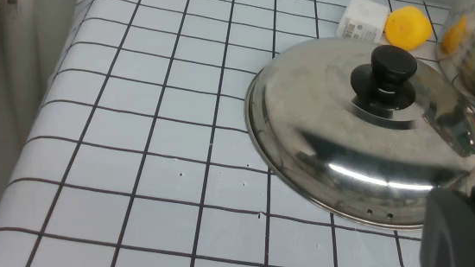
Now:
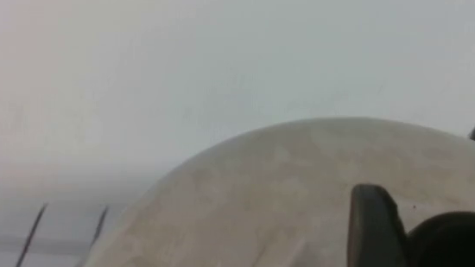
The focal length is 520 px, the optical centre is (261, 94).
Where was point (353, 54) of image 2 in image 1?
out of view
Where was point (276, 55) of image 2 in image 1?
out of view
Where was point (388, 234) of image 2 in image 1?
on the gripper
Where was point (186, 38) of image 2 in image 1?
out of view
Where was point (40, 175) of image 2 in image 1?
out of view
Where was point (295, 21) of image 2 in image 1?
out of view
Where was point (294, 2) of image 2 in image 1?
out of view
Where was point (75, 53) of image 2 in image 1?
out of view
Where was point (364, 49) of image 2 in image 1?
out of view
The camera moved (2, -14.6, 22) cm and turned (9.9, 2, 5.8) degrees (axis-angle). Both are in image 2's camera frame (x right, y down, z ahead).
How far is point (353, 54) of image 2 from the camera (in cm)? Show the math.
Same point in image 1: out of view, so can't triangulate
Estimated depth ≈ 44.9 cm
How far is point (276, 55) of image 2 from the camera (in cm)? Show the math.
Same point in image 1: out of view, so can't triangulate
Estimated depth ≈ 44.4 cm
